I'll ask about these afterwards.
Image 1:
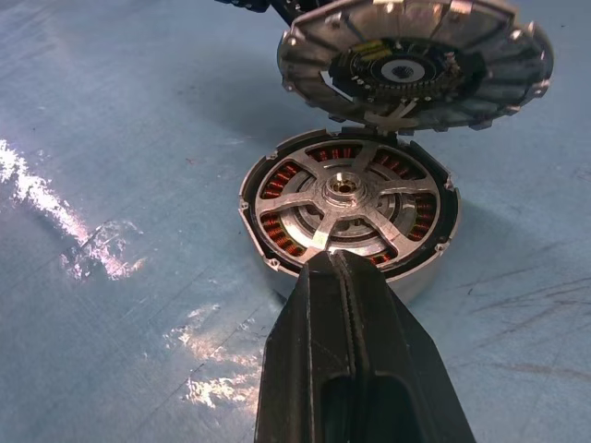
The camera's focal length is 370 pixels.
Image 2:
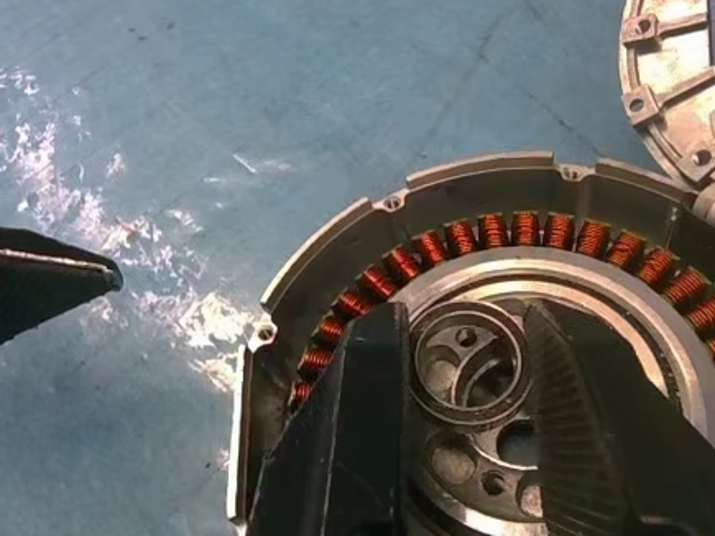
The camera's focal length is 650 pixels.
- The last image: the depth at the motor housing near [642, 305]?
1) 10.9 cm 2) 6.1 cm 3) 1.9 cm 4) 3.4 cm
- 1
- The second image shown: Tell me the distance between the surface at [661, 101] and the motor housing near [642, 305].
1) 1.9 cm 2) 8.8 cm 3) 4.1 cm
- 3
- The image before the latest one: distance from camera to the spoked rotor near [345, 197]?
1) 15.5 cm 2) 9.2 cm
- 1
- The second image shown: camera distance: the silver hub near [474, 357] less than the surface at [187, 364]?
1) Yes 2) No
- 1
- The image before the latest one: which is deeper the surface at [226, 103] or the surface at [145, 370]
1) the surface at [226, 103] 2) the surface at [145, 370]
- 1
